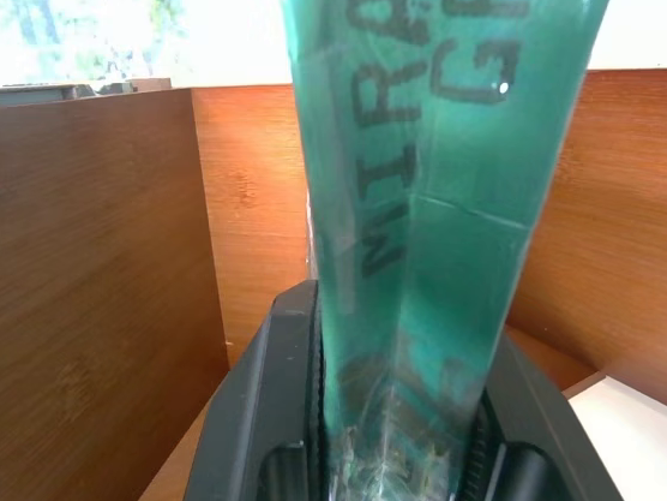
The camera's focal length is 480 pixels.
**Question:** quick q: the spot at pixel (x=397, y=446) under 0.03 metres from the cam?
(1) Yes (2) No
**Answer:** (2)

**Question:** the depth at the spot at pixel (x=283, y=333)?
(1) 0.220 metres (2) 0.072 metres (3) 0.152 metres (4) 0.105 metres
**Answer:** (2)

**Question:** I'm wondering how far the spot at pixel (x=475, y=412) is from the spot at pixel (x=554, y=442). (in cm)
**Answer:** 1.0 centimetres

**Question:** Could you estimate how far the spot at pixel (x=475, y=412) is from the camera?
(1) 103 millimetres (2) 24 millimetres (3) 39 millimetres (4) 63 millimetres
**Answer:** (4)

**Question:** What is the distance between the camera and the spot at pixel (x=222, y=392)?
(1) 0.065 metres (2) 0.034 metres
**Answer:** (1)

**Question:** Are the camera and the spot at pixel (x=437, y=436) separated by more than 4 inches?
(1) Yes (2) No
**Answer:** (2)

